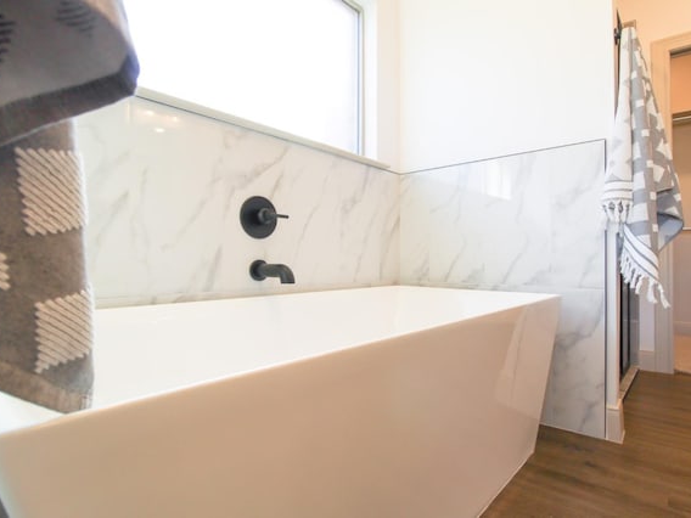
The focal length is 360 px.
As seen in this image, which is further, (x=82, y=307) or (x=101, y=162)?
(x=101, y=162)

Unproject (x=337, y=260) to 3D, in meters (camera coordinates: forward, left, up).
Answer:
(1.71, 0.04, -0.01)

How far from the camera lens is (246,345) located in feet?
3.78

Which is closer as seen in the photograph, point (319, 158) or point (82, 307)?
point (82, 307)

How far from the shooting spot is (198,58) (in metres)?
1.38

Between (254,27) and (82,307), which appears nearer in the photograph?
(82,307)

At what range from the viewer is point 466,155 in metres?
1.86

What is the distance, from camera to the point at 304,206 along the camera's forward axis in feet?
5.13

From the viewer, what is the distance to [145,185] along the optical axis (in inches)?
43.9

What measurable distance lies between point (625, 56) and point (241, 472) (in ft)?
6.42

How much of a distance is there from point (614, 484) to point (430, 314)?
2.65 ft

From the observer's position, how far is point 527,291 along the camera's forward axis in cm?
163

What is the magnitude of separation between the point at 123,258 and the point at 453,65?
1.84 meters

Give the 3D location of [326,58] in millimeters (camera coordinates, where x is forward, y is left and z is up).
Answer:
(1924, 99, 1073)

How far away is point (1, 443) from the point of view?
0.28 metres

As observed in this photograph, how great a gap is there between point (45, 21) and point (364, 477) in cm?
68

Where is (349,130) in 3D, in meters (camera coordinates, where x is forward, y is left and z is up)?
(2.05, -0.03, 0.73)

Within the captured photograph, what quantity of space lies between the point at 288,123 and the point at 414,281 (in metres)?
1.07

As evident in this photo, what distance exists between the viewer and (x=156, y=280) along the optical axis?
1.15m

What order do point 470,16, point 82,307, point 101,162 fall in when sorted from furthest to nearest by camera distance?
point 470,16 → point 101,162 → point 82,307

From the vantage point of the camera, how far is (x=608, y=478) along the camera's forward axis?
119 cm

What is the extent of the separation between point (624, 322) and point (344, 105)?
1.94 m

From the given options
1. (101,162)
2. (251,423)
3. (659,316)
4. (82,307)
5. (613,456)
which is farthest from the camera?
(659,316)
